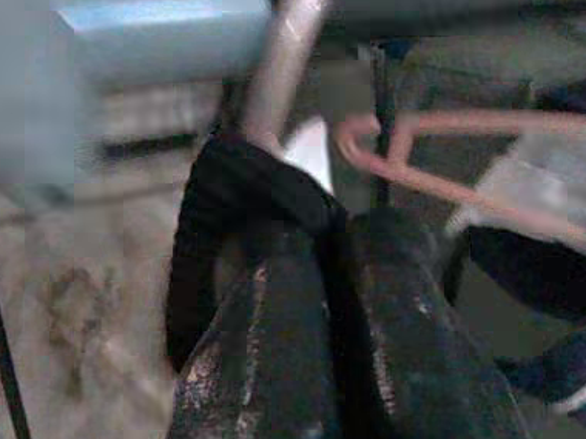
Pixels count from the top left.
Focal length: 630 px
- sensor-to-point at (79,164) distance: 9.2 centimeters
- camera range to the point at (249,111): 11.3 centimeters
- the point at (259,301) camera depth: 7.0 centimeters
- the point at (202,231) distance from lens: 10.5 centimeters
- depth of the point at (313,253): 8.4 centimeters
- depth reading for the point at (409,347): 6.5 centimeters
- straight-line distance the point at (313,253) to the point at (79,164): 3.8 centimeters
